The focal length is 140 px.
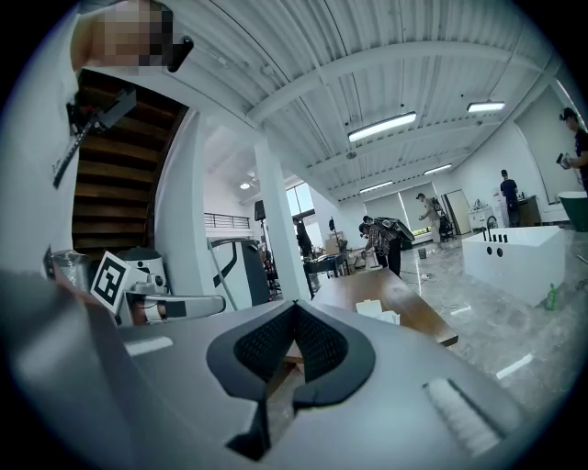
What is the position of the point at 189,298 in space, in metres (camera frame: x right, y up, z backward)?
(-0.130, -0.082, -0.137)

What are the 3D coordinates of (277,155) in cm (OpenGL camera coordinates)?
(-26.0, 107.4, -177.9)

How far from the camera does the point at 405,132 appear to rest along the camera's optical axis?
6.477ft

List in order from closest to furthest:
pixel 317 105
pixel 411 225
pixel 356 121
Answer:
pixel 317 105
pixel 356 121
pixel 411 225

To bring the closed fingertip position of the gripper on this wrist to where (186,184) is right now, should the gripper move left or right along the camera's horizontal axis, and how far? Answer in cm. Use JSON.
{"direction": "left", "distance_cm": 90.2}

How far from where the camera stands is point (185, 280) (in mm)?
976

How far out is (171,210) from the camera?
117.1 cm

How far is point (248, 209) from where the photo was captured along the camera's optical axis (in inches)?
311.03

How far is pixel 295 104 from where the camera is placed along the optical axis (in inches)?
57.83

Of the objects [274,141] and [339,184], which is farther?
[339,184]

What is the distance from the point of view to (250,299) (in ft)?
4.426

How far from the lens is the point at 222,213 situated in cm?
699.7

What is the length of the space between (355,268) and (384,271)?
11.123ft

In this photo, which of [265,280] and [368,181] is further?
[368,181]

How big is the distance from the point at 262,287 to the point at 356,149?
308.4 cm

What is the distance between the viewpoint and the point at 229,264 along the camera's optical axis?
1312 mm

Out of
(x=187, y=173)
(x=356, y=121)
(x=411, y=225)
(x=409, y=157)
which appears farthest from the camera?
(x=411, y=225)

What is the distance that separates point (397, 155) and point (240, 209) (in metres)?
7.906

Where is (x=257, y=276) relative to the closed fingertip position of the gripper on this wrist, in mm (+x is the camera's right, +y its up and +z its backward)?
(-432, -460, -1427)

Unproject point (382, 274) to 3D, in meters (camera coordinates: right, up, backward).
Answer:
(0.674, -0.329, -0.950)

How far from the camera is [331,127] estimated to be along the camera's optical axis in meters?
1.986

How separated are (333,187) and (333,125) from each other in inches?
112.33

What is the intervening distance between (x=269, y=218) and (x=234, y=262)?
62.0 centimetres

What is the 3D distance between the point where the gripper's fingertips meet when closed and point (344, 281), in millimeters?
1124

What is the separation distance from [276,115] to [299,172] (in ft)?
4.132

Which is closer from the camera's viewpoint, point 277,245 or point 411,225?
point 277,245

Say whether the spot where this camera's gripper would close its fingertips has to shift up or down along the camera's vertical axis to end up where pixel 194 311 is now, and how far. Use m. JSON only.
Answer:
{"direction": "down", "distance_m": 0.045}
